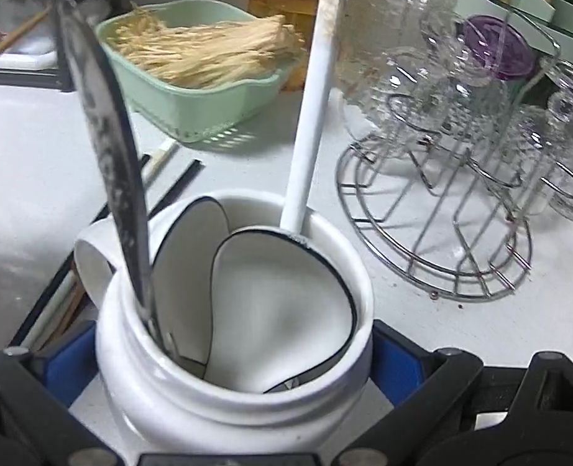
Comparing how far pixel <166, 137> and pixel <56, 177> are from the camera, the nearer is pixel <56, 177>.
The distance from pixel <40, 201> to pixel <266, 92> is 6.9 inches.
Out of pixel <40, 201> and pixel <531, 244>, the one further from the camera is pixel <531, 244>.
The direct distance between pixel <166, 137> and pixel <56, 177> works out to 3.5 inches.
